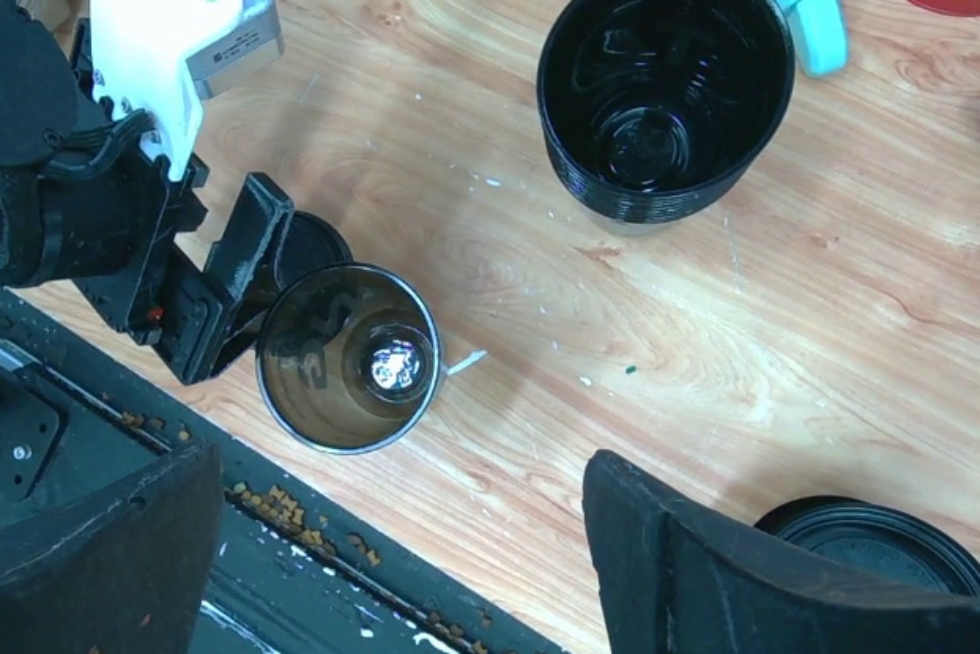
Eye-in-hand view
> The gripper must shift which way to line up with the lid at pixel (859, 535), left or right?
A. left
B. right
B. right
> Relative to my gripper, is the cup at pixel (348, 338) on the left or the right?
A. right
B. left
B. left
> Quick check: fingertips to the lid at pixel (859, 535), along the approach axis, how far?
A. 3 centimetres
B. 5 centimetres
B. 5 centimetres
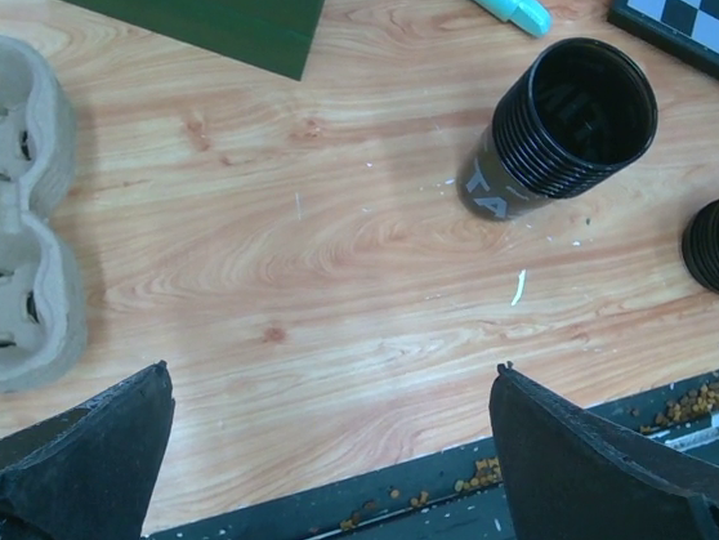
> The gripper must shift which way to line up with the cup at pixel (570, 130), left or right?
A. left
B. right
B. right
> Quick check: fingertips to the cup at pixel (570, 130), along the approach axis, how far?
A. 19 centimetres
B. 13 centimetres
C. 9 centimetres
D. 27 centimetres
D. 27 centimetres
